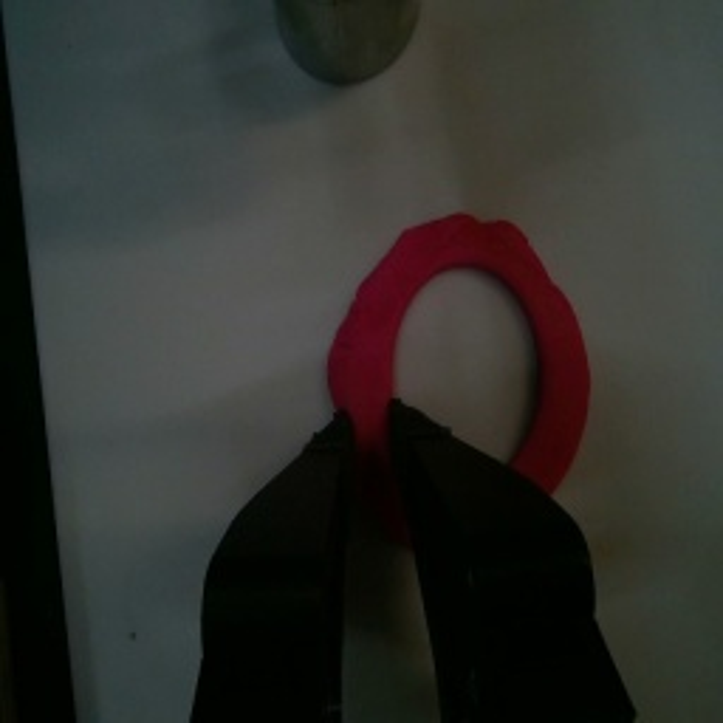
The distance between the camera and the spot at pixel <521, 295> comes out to 155 mm.
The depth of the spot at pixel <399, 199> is 164 mm.
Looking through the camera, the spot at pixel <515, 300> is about 160 mm away.
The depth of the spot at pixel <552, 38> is 167 mm.
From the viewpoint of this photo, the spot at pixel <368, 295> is 154 mm away.
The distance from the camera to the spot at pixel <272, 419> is 159 mm.
